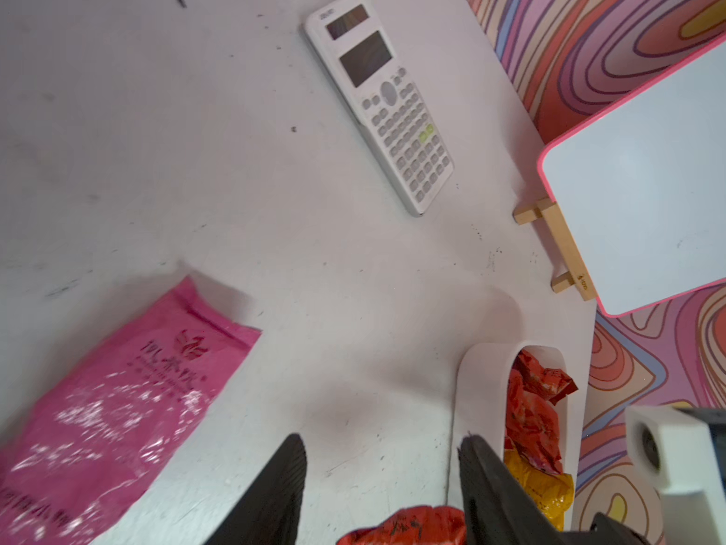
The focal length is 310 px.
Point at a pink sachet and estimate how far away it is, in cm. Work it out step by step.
Position in the image: (105, 431)
Opposite edges: (50, 390), (146, 489)
Span in pixels = √((146 - 50)² + (489 - 390)²) = 138 px
Physical span ≈ 5.9 cm
Distance from the camera = focal length · physical span / span in pixels = 310 · 5.9 / 138 = 13.3 cm
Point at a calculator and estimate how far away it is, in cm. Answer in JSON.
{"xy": [372, 76], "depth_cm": 26.3}
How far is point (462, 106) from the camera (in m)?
0.374
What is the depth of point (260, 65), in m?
0.216
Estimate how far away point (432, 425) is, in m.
0.323
